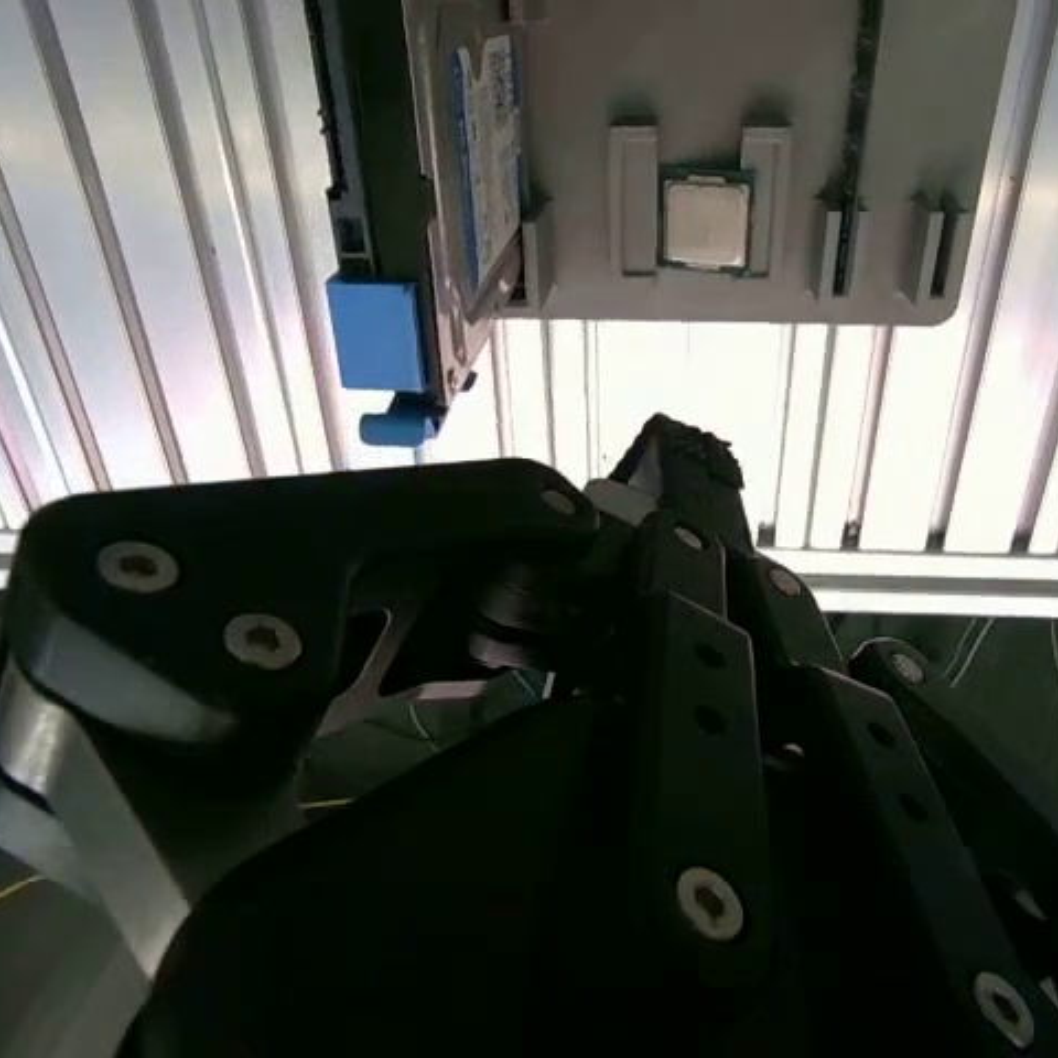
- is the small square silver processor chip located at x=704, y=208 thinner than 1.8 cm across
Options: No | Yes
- No
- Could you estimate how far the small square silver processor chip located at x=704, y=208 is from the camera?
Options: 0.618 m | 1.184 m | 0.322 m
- 0.322 m
